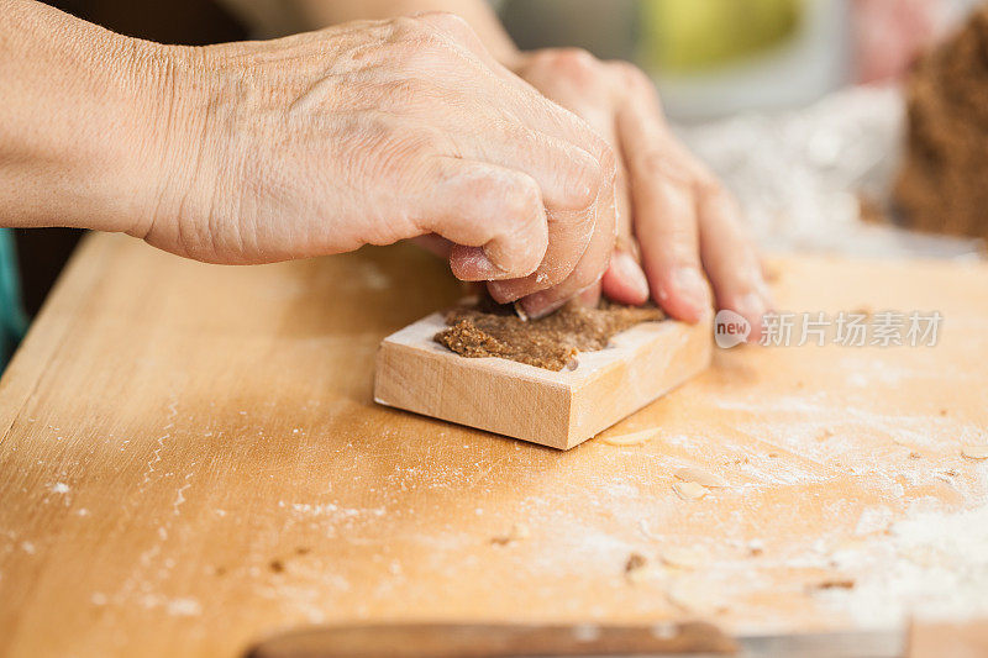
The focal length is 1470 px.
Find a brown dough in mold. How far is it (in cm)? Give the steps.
Position in the image: (539, 333)
Endpoints: (435, 338), (665, 316)
Size in the image = sqrt((665 - 435)^2 + (338 - 316)^2) = 231 px
Real size: about 6.3 cm
Depth = focal length * real size / size in the image = 1470 * 6.3 / 231 = 40.1 cm
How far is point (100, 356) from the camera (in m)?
0.431
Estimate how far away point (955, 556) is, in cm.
33.5
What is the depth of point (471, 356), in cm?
38.4
